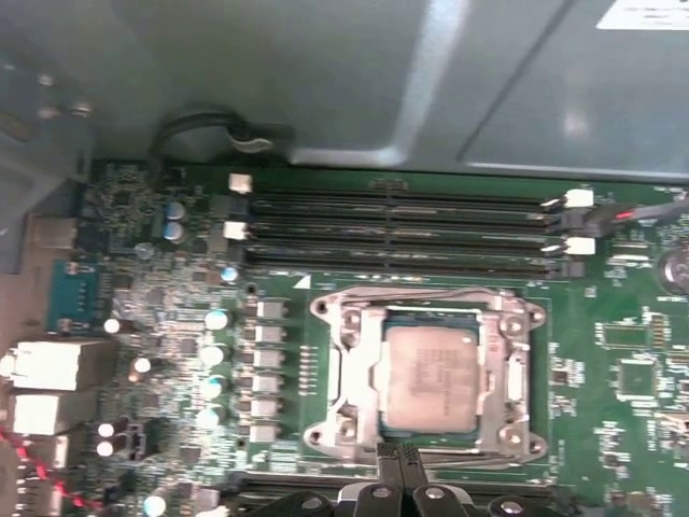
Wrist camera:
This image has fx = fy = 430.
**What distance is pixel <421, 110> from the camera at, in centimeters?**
Depth: 14.4 cm.

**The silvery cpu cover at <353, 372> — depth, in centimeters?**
I'd estimate 17.8 cm.

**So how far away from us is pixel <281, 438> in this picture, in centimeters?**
Roughly 18.1 cm.

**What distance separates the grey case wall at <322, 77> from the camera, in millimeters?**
The grey case wall at <322, 77> sits about 132 mm away.

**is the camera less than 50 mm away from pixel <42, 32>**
No

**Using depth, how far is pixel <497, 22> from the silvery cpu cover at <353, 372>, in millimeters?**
Looks like 133 mm.

